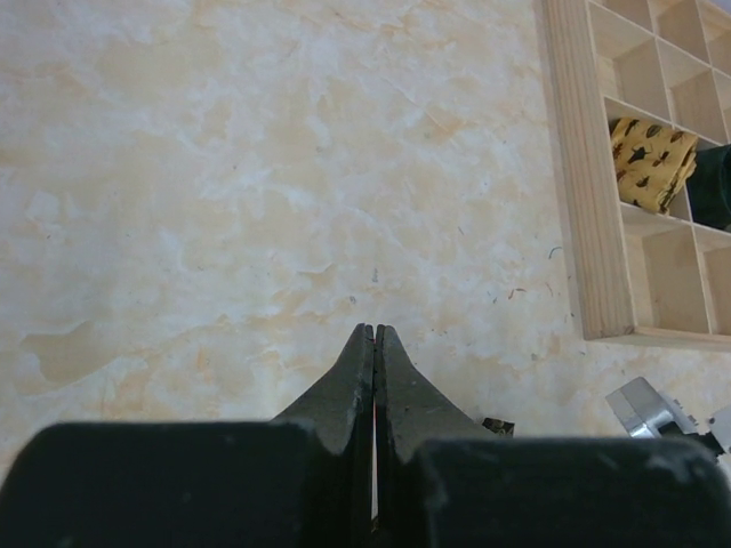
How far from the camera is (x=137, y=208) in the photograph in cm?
28.5

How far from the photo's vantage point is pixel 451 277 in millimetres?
378

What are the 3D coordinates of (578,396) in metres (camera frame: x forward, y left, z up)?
(0.411, -0.180, -0.103)

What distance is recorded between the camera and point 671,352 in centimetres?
48.4

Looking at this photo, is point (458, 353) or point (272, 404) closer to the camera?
point (272, 404)

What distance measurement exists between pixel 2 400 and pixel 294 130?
230 mm

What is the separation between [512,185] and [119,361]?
0.336m

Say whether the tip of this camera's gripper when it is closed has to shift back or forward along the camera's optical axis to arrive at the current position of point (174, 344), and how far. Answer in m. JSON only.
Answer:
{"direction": "forward", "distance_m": 0.127}

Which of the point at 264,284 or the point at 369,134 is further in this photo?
the point at 369,134

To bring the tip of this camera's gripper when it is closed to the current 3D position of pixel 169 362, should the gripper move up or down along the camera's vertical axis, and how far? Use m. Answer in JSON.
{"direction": "down", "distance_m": 0.029}

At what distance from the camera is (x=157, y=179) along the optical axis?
294mm

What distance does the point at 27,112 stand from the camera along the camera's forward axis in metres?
0.271

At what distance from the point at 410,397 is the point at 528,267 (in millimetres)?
354

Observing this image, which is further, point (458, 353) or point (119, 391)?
point (458, 353)

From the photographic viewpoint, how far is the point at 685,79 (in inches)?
22.81

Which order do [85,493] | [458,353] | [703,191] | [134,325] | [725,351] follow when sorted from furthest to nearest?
[725,351]
[703,191]
[458,353]
[134,325]
[85,493]

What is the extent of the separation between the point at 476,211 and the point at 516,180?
0.205ft

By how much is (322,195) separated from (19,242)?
0.580 feet

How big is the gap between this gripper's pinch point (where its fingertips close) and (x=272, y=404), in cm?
16.6

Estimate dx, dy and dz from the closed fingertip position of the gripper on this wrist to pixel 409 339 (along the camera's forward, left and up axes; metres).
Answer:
(0.199, -0.028, -0.027)

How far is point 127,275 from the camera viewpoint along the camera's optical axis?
274mm

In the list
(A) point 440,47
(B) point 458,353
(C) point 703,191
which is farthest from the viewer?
(C) point 703,191

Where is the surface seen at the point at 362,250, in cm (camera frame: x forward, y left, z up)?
(34.8, 0.2, 1.6)

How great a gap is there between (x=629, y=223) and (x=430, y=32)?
256mm

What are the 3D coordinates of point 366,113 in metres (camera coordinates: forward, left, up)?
(0.379, -0.001, 0.123)

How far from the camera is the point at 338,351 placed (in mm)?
321

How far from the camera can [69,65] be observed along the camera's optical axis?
0.941 ft
